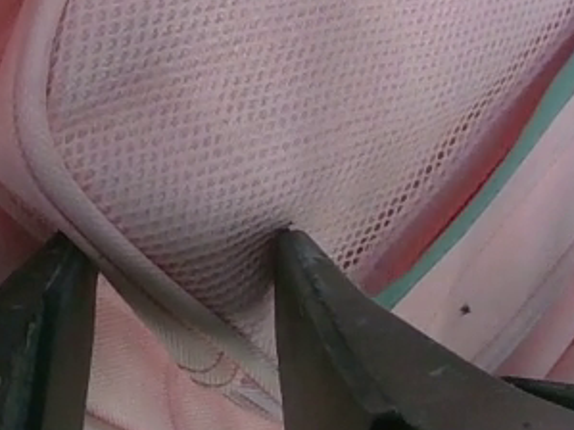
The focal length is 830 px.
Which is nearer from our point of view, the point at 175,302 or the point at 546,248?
the point at 175,302

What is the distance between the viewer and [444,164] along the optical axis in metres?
0.17

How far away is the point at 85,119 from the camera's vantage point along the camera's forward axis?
0.377ft

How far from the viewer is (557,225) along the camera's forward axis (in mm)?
206

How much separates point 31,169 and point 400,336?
5.4cm

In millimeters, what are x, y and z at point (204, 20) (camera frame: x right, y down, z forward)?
(-12, -29, 121)

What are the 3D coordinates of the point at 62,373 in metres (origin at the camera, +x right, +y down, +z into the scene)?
(-0.029, 0.020, 0.107)

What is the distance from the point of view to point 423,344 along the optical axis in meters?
0.10

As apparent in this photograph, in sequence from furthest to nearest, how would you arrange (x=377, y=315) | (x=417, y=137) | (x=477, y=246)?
(x=477, y=246), (x=417, y=137), (x=377, y=315)

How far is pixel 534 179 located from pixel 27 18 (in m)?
0.12

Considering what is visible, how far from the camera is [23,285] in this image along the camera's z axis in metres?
0.11

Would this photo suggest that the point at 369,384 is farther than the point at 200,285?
No

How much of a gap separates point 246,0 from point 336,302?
48mm

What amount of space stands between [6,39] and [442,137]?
0.09 m

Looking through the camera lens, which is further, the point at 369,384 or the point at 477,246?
the point at 477,246

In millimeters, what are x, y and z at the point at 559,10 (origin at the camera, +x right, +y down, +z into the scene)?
(56, -43, 177)

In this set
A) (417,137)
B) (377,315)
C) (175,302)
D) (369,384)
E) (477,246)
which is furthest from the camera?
(477,246)

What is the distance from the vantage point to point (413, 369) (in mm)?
88

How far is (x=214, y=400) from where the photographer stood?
16.9 centimetres

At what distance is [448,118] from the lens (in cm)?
16.2

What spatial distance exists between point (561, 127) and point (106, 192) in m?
0.11

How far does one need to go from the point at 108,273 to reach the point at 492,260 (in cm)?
9.6

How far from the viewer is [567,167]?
199 mm
